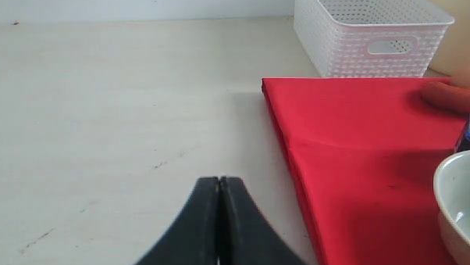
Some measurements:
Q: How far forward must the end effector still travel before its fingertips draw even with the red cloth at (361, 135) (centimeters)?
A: 26.1
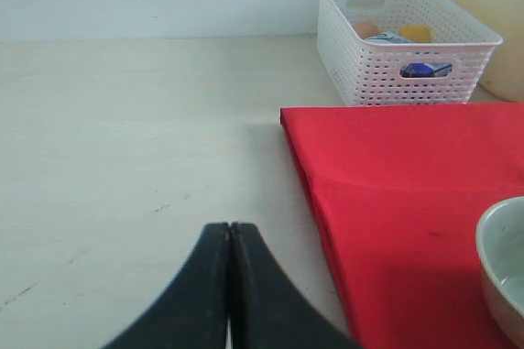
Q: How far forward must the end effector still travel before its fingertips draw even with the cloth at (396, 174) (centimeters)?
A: 26.1
